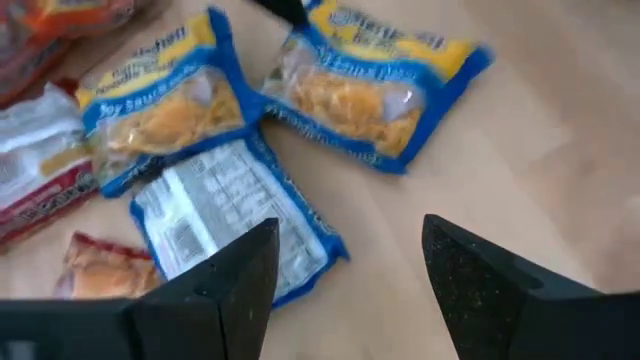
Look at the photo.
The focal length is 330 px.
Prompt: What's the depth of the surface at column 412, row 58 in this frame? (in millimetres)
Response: 219 millimetres

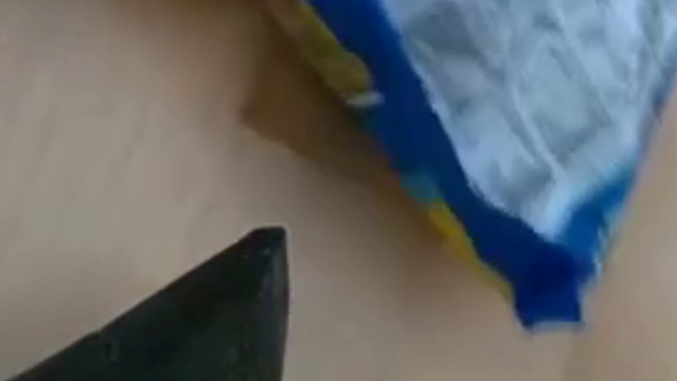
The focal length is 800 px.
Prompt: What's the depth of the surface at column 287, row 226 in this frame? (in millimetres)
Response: 152 millimetres

